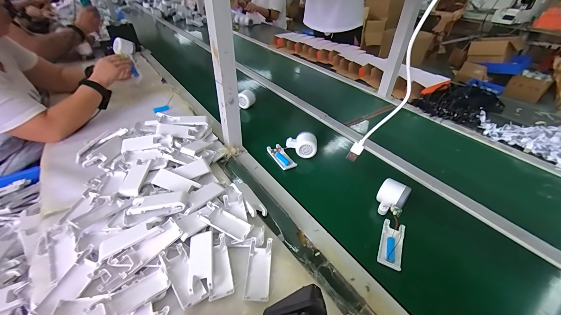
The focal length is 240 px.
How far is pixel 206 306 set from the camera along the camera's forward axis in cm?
36.0

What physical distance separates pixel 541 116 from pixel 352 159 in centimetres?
106.5

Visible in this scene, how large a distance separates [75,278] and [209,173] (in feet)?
0.951

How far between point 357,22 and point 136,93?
1.320m

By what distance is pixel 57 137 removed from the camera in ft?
2.425

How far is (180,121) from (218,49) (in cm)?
26.3

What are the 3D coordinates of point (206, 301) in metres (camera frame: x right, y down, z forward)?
(-0.111, 0.217, 0.363)

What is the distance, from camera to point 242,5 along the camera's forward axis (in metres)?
2.384

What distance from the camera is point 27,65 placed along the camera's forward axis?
817 millimetres

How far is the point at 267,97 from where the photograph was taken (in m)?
0.909

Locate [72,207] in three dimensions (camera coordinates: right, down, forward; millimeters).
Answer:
(-420, 101, 489)

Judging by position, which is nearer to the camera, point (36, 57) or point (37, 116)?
point (37, 116)

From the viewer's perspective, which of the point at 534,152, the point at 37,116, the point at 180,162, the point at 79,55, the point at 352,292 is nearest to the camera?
the point at 352,292

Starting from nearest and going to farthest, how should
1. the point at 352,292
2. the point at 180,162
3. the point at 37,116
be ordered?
1. the point at 352,292
2. the point at 180,162
3. the point at 37,116

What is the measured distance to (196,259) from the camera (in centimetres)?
40.3

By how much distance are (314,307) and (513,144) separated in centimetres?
86.8

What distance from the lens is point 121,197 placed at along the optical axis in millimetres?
490

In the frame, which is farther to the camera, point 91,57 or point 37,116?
point 91,57

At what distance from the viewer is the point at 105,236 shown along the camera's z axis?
0.429 m

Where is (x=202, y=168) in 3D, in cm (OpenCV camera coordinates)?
(-17.7, 2.6, 55.3)

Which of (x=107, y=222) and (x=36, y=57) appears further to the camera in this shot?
(x=36, y=57)

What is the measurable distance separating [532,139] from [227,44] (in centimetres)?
90.9

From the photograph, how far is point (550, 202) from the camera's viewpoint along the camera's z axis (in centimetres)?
60.0
